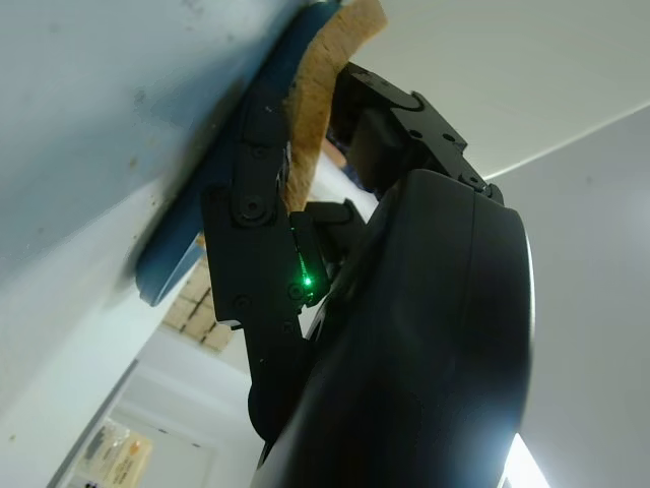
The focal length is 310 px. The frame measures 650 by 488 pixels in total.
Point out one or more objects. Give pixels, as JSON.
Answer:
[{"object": "bread", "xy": [316, 92]}]

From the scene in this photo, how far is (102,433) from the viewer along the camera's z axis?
4.036 feet

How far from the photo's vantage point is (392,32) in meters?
0.176

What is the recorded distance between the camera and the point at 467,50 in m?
0.167

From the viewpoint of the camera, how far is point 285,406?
68 mm

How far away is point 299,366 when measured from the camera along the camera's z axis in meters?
0.070

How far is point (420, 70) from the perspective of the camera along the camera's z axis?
0.617 ft

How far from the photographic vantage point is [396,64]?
19.1 cm

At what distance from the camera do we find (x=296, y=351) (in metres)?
0.071
